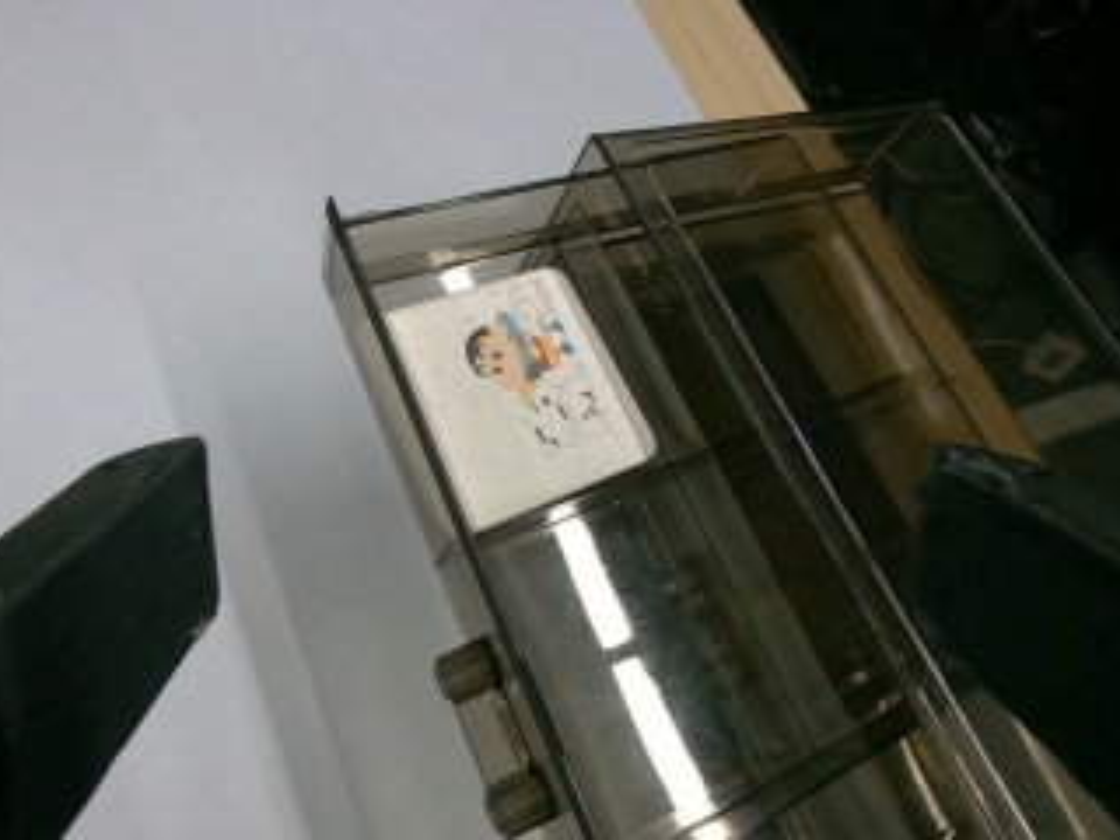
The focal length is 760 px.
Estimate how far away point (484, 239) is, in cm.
18.6
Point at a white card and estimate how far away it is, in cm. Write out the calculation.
Pixel: (523, 397)
Endpoints: (478, 284), (565, 494)
Span in pixels = sqrt((565 - 478)^2 + (494 - 284)^2) = 227 px
Real span ≈ 5.6 cm
Depth = focal length * real span / span in pixels = 760 * 5.6 / 227 = 18.7 cm
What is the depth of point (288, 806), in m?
0.199
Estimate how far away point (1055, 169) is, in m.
1.313
